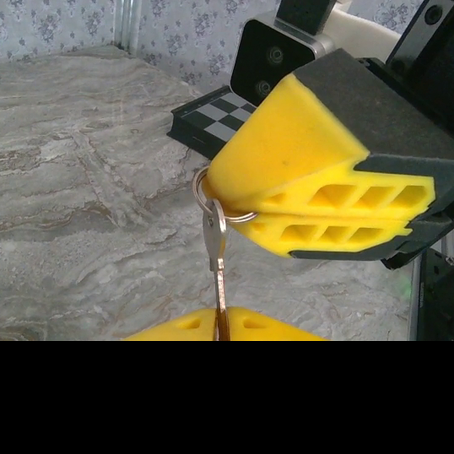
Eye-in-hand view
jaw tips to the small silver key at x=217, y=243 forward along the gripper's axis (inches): 0.3
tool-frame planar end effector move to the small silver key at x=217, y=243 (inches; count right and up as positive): 0.0, 0.9
